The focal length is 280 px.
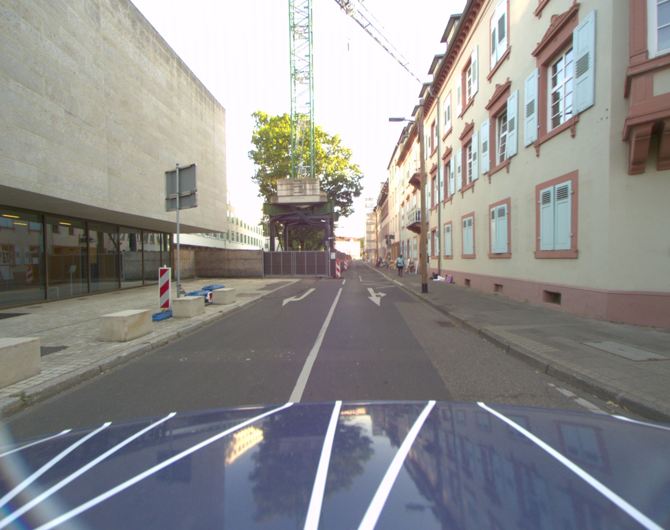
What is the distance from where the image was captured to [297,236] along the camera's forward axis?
43189mm

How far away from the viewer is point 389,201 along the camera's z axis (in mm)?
39128

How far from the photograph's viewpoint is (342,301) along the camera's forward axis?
1046 centimetres

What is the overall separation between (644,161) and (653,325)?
2920 mm

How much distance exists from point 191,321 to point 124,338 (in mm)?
2051

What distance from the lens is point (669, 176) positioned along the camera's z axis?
472 centimetres

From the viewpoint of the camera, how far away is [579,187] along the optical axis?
6030mm

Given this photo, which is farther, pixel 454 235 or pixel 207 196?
pixel 207 196

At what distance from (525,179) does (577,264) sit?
3.08 metres

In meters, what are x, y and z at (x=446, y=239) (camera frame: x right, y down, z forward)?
(5.99, -1.40, 14.75)

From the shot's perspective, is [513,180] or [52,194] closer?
[52,194]

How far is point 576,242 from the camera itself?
20.2 feet

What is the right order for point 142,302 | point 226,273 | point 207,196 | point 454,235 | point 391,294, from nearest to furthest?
1. point 142,302
2. point 391,294
3. point 454,235
4. point 207,196
5. point 226,273

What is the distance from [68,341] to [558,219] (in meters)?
11.1

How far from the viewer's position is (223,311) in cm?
857

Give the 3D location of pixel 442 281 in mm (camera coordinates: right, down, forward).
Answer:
(5972, 909, 15248)

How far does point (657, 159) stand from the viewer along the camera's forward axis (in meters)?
4.83

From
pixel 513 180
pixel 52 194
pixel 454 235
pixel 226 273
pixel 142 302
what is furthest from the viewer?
pixel 226 273

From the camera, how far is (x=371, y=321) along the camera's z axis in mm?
7216

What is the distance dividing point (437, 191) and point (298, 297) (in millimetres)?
10620

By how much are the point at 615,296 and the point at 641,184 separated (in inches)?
83.3

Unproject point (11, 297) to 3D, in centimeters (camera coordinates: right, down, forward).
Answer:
(-1451, 145, 1263)

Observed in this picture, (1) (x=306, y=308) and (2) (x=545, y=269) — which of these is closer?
(2) (x=545, y=269)
